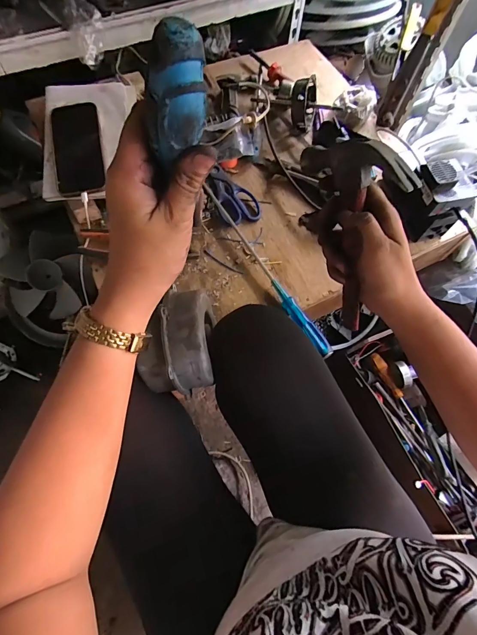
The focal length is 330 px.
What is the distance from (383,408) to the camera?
70.9 centimetres

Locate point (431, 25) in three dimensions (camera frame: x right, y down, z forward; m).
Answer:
(0.320, -0.484, 0.548)

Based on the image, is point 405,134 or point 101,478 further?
point 405,134

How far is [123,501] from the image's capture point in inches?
14.55

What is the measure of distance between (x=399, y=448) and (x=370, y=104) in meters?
0.669

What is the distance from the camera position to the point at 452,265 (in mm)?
724

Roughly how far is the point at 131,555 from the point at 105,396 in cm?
24.0

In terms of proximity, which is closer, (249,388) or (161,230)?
(161,230)

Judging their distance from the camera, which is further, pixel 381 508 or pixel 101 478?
pixel 381 508

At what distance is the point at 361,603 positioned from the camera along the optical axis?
239 mm

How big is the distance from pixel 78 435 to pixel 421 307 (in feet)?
0.951

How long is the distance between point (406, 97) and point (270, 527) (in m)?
0.805

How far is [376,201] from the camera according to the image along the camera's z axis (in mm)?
285

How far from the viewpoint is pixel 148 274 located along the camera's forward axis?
0.223 meters

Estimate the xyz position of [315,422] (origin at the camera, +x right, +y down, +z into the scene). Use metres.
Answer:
(0.098, 0.134, 0.422)

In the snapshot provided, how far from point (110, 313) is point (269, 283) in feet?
1.114

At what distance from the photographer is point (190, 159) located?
0.195 meters

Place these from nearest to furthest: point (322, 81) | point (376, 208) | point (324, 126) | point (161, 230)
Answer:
point (161, 230) → point (376, 208) → point (324, 126) → point (322, 81)

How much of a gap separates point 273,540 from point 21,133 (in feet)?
3.356

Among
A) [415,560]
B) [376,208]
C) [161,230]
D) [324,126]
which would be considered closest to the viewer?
[161,230]

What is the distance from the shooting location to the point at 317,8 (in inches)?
31.99

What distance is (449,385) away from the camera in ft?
1.003

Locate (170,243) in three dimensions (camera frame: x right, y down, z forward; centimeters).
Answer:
(-4.5, -4.9, 21.7)
